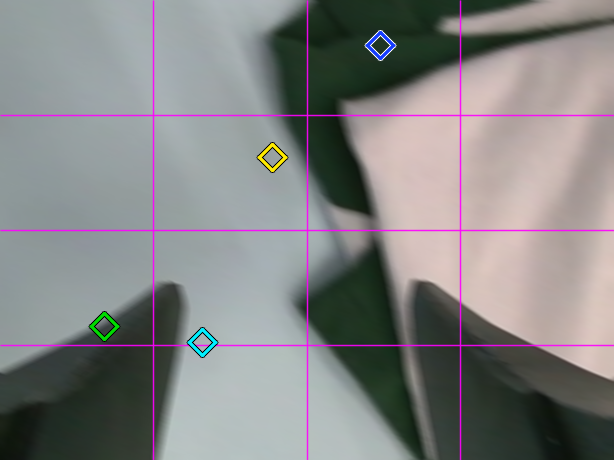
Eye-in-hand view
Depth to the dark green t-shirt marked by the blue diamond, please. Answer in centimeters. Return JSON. {"result_cm": 22.3}
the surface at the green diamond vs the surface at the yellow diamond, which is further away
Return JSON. {"result": "surface at the yellow diamond"}
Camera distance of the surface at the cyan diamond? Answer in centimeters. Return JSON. {"result_cm": 21.4}
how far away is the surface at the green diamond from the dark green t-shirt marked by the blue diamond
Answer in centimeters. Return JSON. {"result_cm": 16.4}
